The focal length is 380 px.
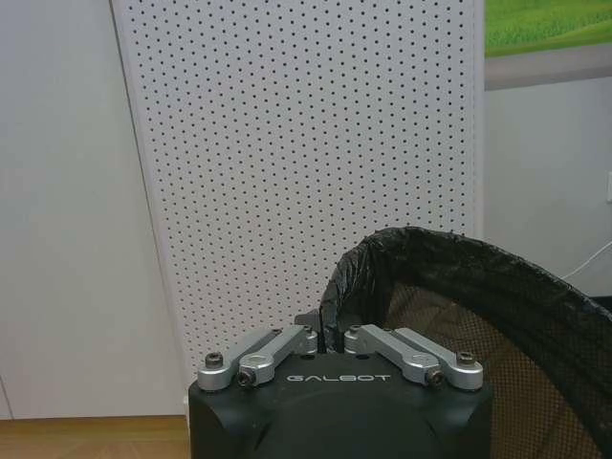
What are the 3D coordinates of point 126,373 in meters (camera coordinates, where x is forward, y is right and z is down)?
(0.767, -0.376, 0.287)

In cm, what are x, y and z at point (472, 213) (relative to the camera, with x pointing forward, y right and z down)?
(59.6, 25.9, -3.2)

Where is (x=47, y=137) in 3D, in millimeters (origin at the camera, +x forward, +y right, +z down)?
(664, -469, -173)

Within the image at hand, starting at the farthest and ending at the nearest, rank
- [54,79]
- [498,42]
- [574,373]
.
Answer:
[498,42], [54,79], [574,373]

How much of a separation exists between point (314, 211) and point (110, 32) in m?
0.453

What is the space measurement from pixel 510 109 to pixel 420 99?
0.627 metres

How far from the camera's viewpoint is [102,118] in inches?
25.55

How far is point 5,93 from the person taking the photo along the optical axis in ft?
2.131

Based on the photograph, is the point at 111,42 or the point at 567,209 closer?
the point at 111,42

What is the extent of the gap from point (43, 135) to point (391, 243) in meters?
0.689

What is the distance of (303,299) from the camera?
0.646 metres

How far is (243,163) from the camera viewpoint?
60.0 cm

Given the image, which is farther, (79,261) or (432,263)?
(79,261)

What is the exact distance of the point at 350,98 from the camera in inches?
22.29

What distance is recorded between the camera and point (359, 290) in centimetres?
23.3

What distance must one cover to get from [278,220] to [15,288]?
0.564 metres

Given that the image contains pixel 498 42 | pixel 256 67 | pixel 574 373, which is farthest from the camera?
pixel 498 42

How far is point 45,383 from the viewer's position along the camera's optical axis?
786 millimetres

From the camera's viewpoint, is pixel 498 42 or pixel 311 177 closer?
pixel 311 177

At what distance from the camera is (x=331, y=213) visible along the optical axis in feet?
1.997

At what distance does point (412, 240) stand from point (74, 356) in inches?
30.82

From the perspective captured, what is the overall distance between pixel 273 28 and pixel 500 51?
0.743 meters

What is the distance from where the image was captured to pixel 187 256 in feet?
2.108
